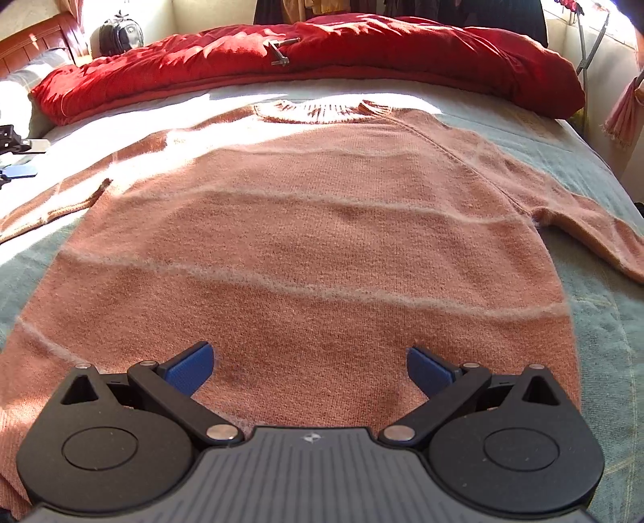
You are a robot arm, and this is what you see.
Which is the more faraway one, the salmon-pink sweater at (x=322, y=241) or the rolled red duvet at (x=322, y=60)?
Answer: The rolled red duvet
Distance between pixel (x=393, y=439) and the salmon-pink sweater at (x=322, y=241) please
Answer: About 16.8 cm
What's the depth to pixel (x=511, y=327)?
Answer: About 16.3 cm
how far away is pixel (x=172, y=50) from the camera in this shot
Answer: About 59.4 cm
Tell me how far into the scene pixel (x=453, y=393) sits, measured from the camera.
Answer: About 7.0 cm
